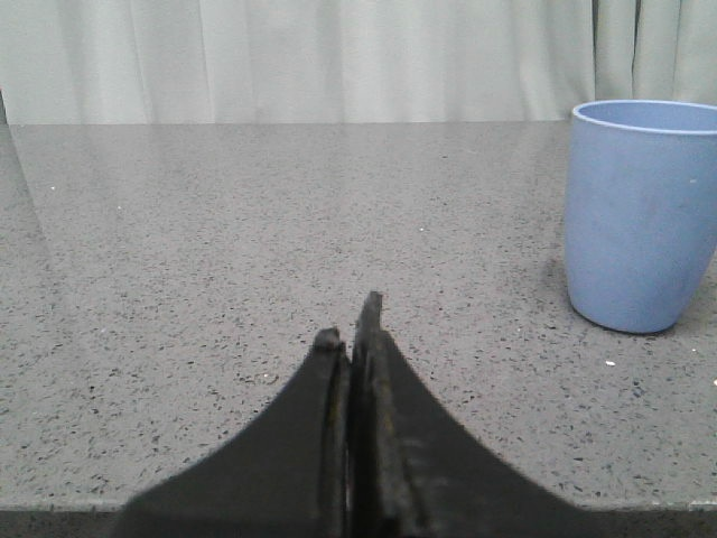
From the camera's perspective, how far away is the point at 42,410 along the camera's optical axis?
234mm

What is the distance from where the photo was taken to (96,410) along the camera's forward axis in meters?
0.23

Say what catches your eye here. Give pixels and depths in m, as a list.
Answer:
- blue cup (641,213): 0.246 m

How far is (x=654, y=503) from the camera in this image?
0.612 ft

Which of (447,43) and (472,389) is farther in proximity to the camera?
(447,43)

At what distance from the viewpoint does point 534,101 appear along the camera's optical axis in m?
0.76

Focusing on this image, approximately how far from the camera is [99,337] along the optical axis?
0.28m

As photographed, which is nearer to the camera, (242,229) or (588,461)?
(588,461)

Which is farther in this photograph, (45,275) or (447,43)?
(447,43)

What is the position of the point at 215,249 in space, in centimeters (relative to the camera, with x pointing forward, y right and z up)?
(38.4, -10.0, -0.4)

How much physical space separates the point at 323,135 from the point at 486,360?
1.624 feet

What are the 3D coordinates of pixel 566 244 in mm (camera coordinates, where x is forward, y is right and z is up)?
(290, 109, 0)

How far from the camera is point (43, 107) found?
0.77 meters

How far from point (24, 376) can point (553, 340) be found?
0.25 metres

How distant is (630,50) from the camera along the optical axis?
728 mm

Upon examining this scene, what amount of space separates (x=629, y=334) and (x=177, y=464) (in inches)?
8.68

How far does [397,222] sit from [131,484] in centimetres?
27.4

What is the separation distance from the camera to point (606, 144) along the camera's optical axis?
9.59 inches
